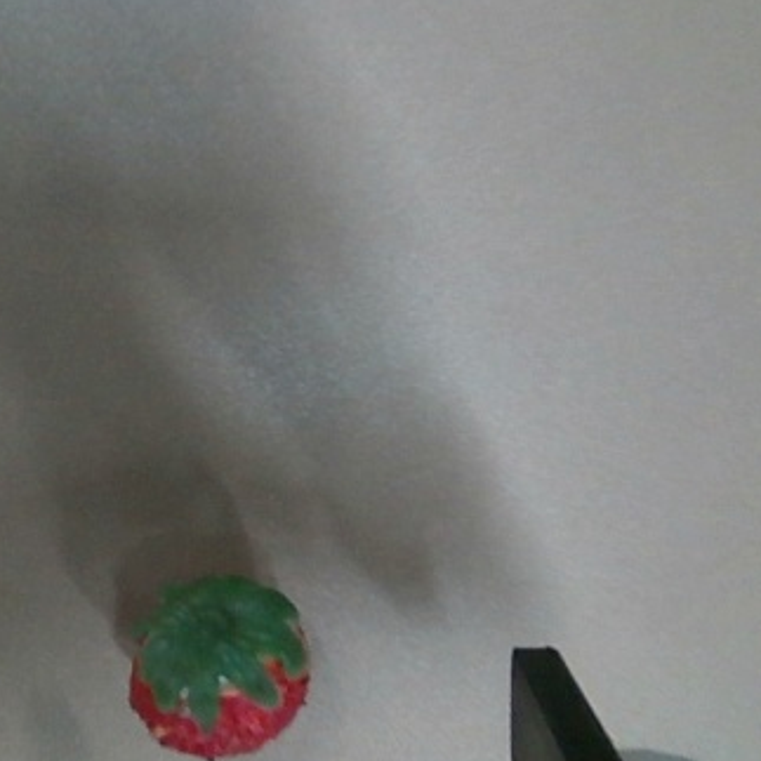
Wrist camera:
1. Figure out if the end effector must move up or down in its own image frame to point at the small red strawberry.
Up.
